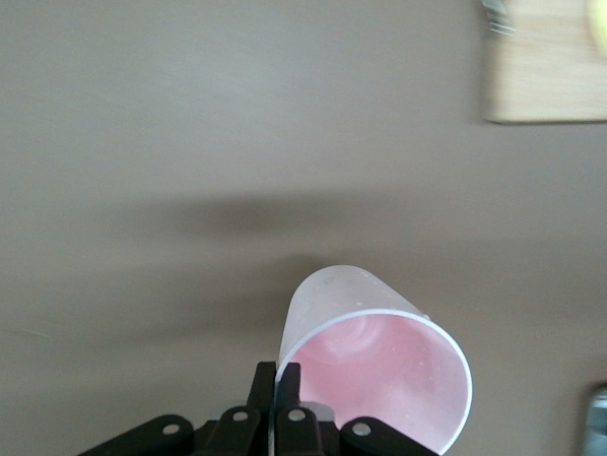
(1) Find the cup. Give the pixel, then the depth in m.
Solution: (381,367), 0.208 meters
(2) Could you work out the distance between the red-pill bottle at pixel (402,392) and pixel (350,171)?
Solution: The camera can't see the red-pill bottle from here.
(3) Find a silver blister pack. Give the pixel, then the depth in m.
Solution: No silver blister pack in view, so I can't say.
